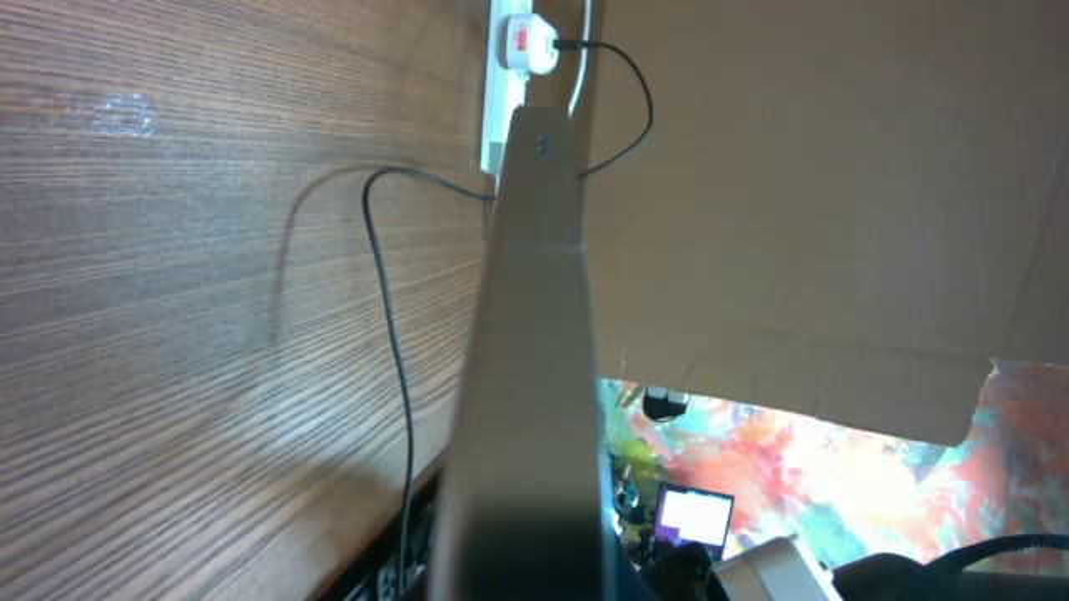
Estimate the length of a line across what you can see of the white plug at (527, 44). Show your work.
Actual span: about 4.5 cm
Edge pixels: (506, 44), (553, 44)
Apparent span = 553 - 506 = 47 px
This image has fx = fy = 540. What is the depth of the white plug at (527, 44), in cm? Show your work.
Depth = focal length * actual span / apparent span = 540 * 4.5 / 47 = 51.7 cm
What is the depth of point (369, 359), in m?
0.427
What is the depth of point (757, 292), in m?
0.893
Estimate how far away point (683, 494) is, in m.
2.402
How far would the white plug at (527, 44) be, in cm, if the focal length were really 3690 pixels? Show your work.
Depth = focal length * actual span / apparent span = 3690 * 4.5 / 47 = 353.3 cm
